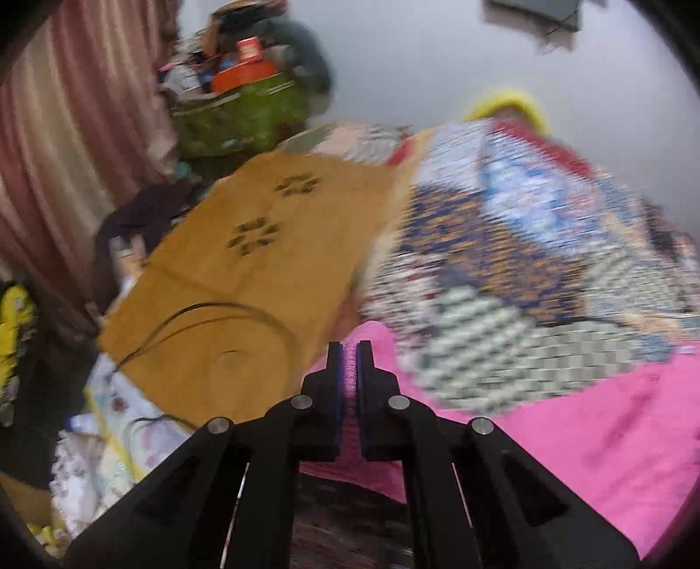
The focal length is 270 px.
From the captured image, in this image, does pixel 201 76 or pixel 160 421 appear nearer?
pixel 160 421

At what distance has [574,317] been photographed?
9.09 inches

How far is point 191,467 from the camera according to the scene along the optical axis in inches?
1.95

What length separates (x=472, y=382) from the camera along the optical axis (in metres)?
0.20

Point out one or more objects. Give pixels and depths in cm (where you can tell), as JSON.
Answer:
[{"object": "cable", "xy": [201, 306]}, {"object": "orange board", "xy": [245, 272], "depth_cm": 32.2}]

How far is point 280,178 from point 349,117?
98.1 cm

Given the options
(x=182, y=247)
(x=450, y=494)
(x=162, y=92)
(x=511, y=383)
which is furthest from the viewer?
(x=162, y=92)

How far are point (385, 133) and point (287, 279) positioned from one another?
529 mm

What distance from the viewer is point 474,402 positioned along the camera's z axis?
184 millimetres

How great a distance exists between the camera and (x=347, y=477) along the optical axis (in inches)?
3.94

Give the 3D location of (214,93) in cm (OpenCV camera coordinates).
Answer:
(-55.4, -77.0, 78.3)

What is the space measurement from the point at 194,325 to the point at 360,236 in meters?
0.24

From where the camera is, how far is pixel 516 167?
343mm

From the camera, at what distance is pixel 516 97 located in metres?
0.79

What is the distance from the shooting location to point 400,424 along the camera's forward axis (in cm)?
7.6

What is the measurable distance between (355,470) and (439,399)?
0.361ft

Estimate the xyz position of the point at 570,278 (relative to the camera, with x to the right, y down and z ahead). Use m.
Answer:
(0.296, -0.006, 0.274)

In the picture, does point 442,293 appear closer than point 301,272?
Yes
